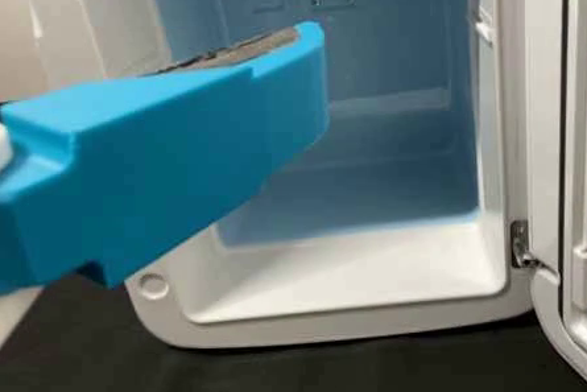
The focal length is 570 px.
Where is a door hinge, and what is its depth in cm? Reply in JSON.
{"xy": [519, 228], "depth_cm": 34.7}
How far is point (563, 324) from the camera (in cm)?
32.9
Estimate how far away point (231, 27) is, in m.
0.477
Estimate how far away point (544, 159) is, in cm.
31.0
